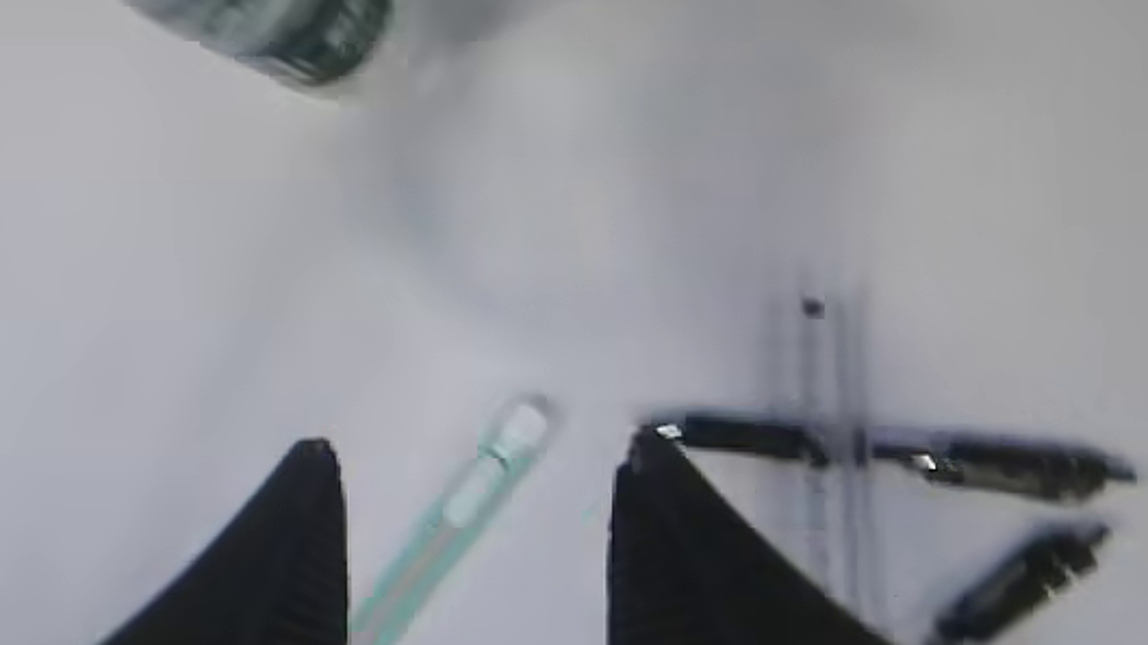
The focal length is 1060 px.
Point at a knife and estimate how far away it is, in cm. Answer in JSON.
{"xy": [432, 567], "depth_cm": 38.7}
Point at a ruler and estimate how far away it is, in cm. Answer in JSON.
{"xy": [825, 415], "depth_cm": 35.1}
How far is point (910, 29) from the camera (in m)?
0.35
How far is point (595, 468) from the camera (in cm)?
37.2
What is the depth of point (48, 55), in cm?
45.8
